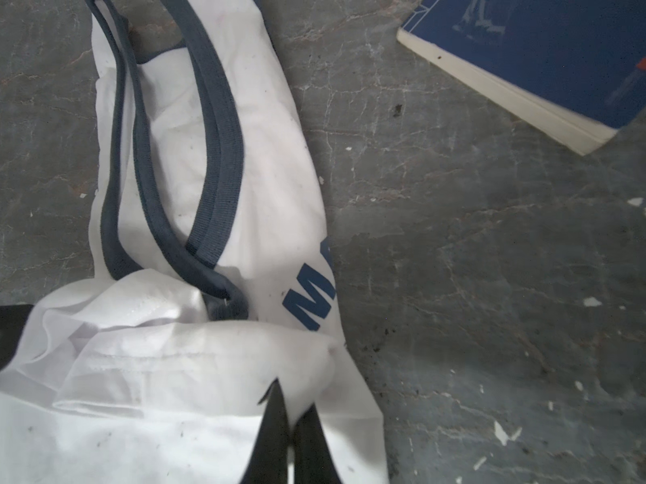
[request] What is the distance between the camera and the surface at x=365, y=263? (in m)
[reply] It's roughly 0.167 m from the lens.
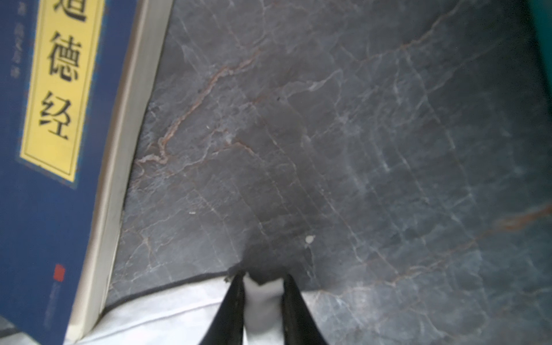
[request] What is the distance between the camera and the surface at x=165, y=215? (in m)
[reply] It's roughly 0.098 m from the lens.
